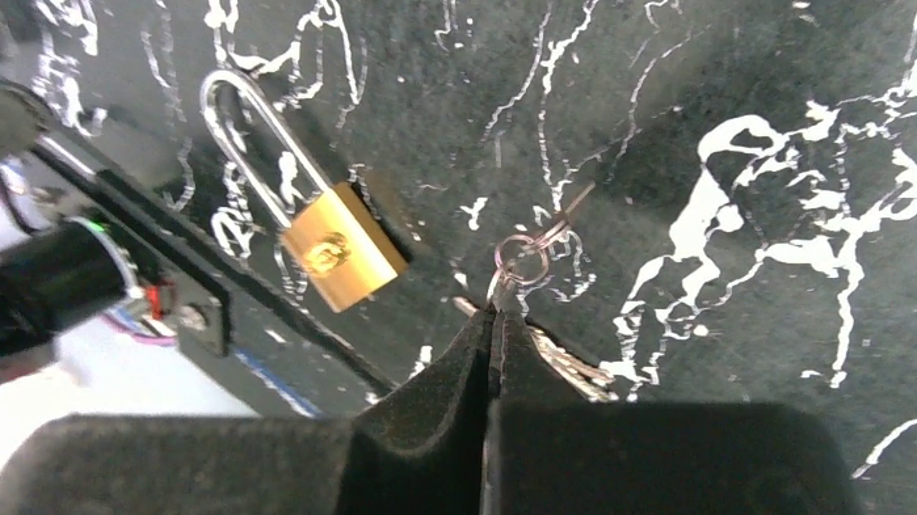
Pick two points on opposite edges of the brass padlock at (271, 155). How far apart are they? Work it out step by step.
Actual size: about 11.5 cm
Opposite edges: (210, 73), (373, 290)
Size in pixels = sqrt((373 - 210)^2 + (290 - 73)^2) = 271 px
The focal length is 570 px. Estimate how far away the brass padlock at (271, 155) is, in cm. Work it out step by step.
Distance from the camera = focal length * actual size / size in pixels = 570 * 11.5 / 271 = 24.2 cm
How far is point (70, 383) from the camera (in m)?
0.63
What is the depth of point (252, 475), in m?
0.03
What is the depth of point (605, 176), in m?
0.18
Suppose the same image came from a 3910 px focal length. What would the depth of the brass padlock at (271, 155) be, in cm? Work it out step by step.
Distance from the camera = focal length * actual size / size in pixels = 3910 * 11.5 / 271 = 165.9 cm
